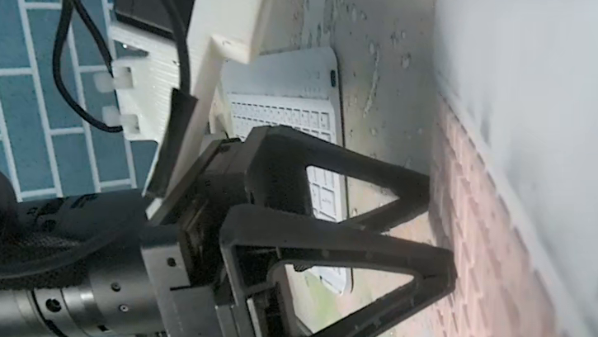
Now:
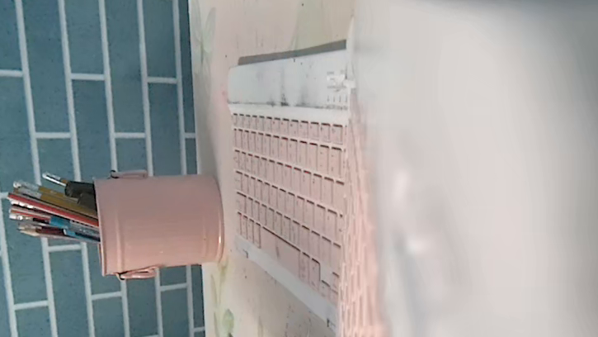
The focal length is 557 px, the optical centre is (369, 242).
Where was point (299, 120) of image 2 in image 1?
out of view
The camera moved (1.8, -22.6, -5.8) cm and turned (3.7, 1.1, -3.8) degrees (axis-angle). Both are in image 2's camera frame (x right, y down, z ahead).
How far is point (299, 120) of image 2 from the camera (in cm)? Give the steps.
In image 1: out of view, so can't triangulate
Estimated depth ≈ 35.1 cm
